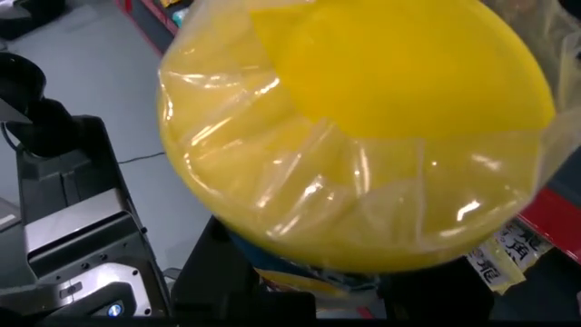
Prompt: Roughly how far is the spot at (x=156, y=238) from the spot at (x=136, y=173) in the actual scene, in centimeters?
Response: 37.6 cm

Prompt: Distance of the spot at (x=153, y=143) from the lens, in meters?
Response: 1.528 m

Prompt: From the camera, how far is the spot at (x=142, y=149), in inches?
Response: 59.8 in

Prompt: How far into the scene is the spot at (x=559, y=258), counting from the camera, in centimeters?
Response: 62.2 cm

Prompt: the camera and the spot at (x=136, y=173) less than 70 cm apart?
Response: No

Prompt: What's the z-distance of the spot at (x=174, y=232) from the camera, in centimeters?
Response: 129.6 cm

